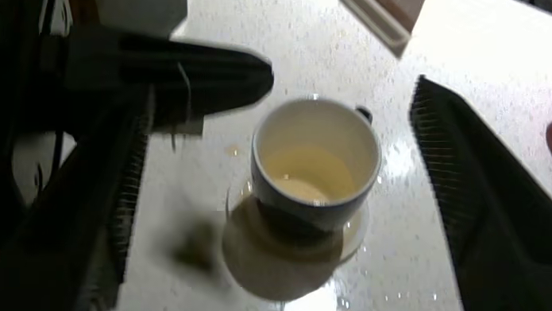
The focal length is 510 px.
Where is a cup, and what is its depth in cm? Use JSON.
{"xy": [314, 138], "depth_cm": 39.5}
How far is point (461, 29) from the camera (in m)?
0.568
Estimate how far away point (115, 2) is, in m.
0.439
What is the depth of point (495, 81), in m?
0.522
